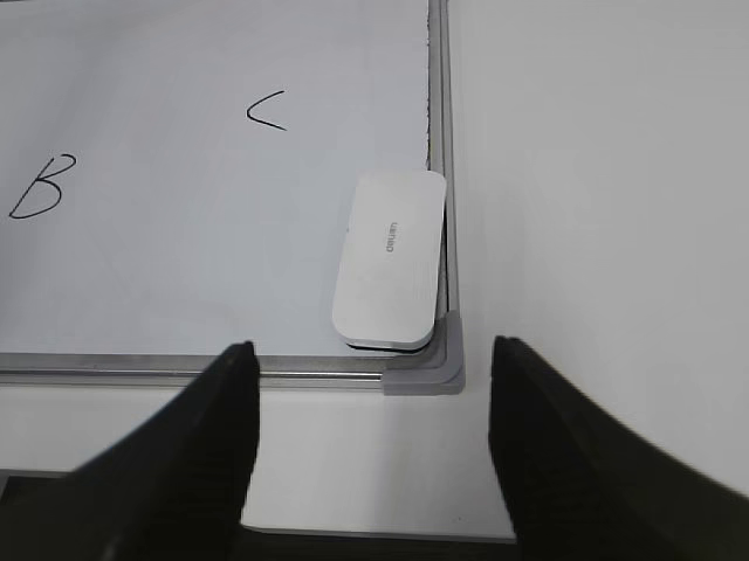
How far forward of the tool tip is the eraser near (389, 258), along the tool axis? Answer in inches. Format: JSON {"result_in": 8.4}
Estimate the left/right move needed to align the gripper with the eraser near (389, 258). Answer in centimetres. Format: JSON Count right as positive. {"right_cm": 1.4}
